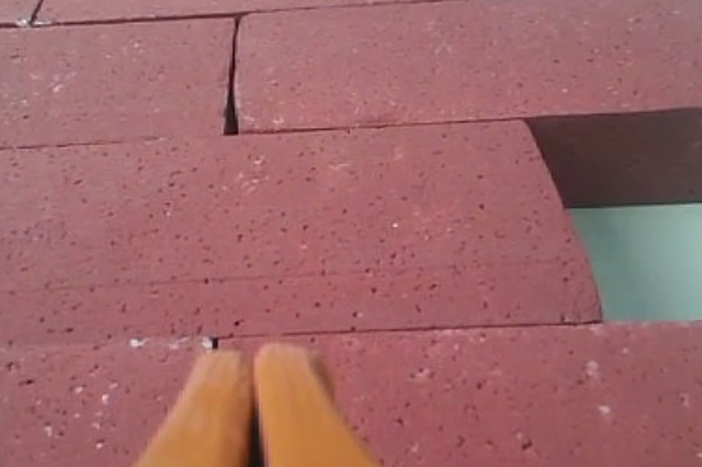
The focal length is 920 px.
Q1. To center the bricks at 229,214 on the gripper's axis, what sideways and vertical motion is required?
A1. left by 0.009 metres and down by 0.064 metres

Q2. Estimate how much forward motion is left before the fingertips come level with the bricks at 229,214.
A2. 0.217 metres

